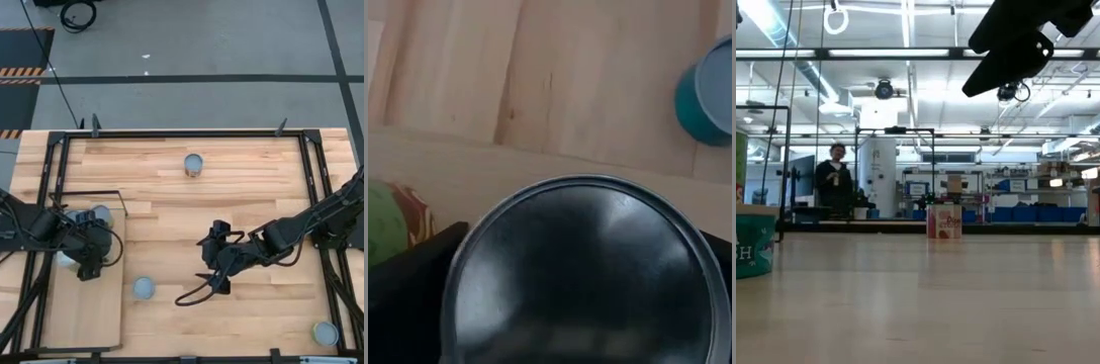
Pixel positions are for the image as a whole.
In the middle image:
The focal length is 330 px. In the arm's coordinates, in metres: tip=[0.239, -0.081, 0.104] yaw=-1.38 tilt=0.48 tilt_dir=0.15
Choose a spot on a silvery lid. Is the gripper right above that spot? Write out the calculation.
Silvery lid: pixel (588, 268)
Going straight down, the gripper lands at: (578, 242)
Error right in the image ≈ 0.000 m
Error up in the image ≈ -0.005 m
Image right, in the arm's axes = (cos(yaw), sin(yaw)) = (cos(-1.38), sin(-1.38)) = (0.190, -0.982)
Image up, in the arm's axes = (-sin(yaw), cos(yaw)) = (0.982, 0.190)
Move = error right × image right + error up × image up = 0.000 × (0.190, -0.982) + (-0.005) × (0.982, 0.190) = (-0.005, -0.001) m
New position = tip + move = (0.239, -0.081) + (-0.005, -0.001) = (0.234, -0.082) m
Length of the move = √((-0.005)² + (-0.001)²) = 0.005 m
Lined up (within 0.02 m)? 0.005 < 0.02, so yes
